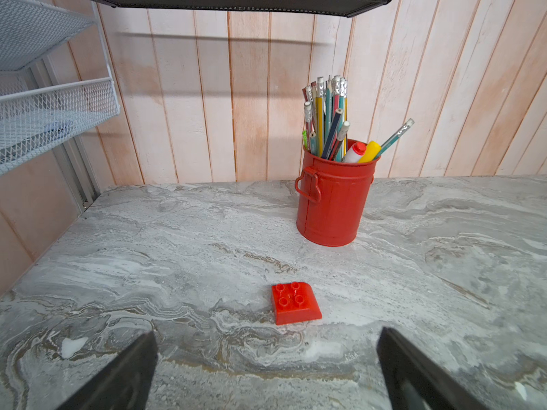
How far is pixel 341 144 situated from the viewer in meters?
0.281

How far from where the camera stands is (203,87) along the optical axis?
391mm

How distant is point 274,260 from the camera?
0.964ft

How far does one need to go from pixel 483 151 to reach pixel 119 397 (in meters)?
0.700

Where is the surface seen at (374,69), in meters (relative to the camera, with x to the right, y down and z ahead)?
(0.175, -0.221, 0.410)

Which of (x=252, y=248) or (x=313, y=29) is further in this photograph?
(x=313, y=29)

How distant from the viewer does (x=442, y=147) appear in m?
0.500

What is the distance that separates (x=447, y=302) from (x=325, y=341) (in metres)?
0.148

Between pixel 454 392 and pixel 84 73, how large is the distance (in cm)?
50.7

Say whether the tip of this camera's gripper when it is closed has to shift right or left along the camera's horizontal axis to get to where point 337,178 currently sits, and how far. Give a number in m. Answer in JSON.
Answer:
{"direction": "right", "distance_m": 0.075}

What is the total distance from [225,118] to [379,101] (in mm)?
287

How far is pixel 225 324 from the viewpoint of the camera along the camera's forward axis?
224 millimetres

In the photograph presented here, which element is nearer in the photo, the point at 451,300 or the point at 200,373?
the point at 200,373

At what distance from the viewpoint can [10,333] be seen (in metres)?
0.206

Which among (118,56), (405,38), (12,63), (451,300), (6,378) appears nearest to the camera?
(6,378)

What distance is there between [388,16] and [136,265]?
1.659 ft

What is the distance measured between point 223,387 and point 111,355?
10.4 centimetres

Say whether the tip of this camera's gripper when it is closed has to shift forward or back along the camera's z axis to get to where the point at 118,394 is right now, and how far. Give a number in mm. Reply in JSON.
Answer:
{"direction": "back", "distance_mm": 26}

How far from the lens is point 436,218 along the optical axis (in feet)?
1.261

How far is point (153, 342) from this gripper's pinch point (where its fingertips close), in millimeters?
45

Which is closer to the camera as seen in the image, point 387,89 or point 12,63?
point 12,63

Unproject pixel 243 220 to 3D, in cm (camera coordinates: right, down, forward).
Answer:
(-4.7, 2.4, 35.8)

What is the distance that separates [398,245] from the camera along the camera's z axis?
12.86 inches

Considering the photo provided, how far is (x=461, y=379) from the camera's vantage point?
0.195m

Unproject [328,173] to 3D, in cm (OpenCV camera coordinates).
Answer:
(6.3, -3.4, 26.8)

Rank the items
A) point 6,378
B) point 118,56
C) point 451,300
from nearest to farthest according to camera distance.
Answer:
point 6,378
point 451,300
point 118,56

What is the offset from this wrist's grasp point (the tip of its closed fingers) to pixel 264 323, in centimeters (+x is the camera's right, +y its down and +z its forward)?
(-0.7, 5.8, 13.3)
